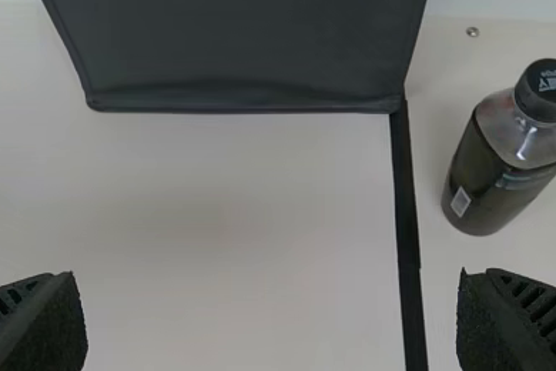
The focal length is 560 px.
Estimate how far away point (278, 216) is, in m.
0.487
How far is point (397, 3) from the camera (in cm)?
42.3
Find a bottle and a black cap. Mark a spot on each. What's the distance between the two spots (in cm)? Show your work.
Bottle: pixel (519, 137), depth ≈ 37.3 cm
Black cap: pixel (552, 86), depth ≈ 34.8 cm
Offset across the image ≈ 3.0 cm
Depth offset = 37.3 − 34.8 = 2.5 cm
Straight-line distance = √(offset across the image² + depth offset²) = √(3.0² + 2.5²) = 3.9 cm
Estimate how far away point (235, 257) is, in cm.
46.8
